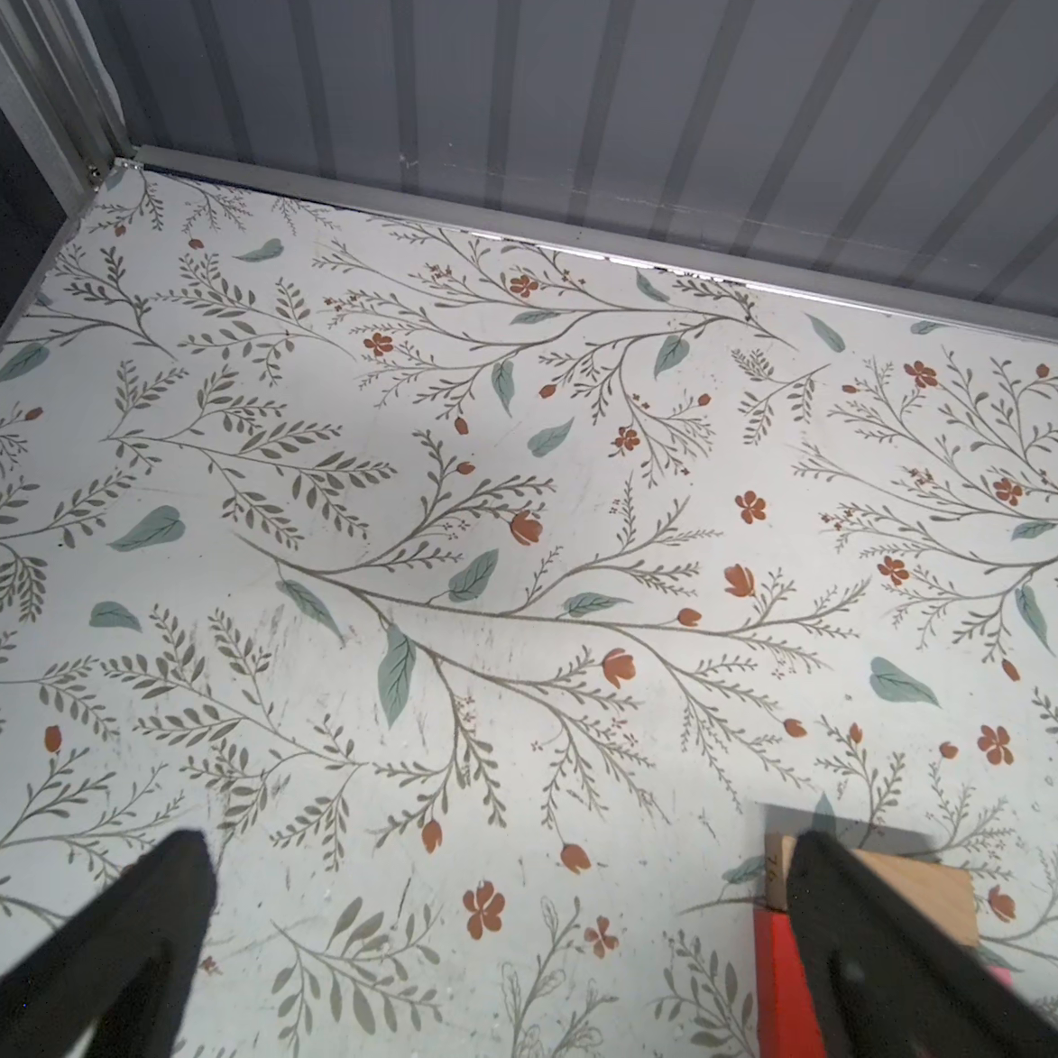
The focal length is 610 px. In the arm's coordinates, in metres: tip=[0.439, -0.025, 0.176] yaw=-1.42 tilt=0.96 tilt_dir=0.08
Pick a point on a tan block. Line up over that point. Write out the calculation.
Tan block: at (933, 887)
Going straight down, the gripper lands at: (455, 858)
Error right in the image ≈ 0.183 m
Error up in the image ≈ -0.010 m
Image right, in the arm's axes = (cos(yaw), sin(yaw)) = (cos(-1.42), sin(-1.42)) = (0.150, -0.989)
Image up, in the arm's axes = (-sin(yaw), cos(yaw)) = (0.989, 0.150)
Move = error right × image right + error up × image up = 0.183 × (0.150, -0.989) + (-0.010) × (0.989, 0.150) = (0.018, -0.182) m
Goal = tip + move = (0.439, -0.025) + (0.018, -0.182) = (0.457, -0.207) m
Length of the move = √(0.018² + (-0.182)²) = 0.183 m
Lined up to begin with (within 0.02 m)? 0.183 ≥ 0.02, so no
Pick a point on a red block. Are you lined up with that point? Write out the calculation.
Red block: at (777, 965)
Going straight down, the gripper lands at: (455, 858)
Error right in the image ≈ 0.116 m
Error up in the image ≈ -0.033 m
Image right, in the arm's axes = (cos(yaw), sin(yaw)) = (cos(-1.42), sin(-1.42)) = (0.150, -0.989)
Image up, in the arm's axes = (-sin(yaw), cos(yaw)) = (0.989, 0.150)
Move = error right × image right + error up × image up = 0.116 × (0.150, -0.989) + (-0.033) × (0.989, 0.150) = (-0.015, -0.120) m
Goal = tip + move = (0.439, -0.025) + (-0.015, -0.120) = (0.424, -0.145) m
Length of the move = √((-0.015)² + (-0.120)²) = 0.121 m
Lined up (within 0.02 m)? 0.121 ≥ 0.02, so no
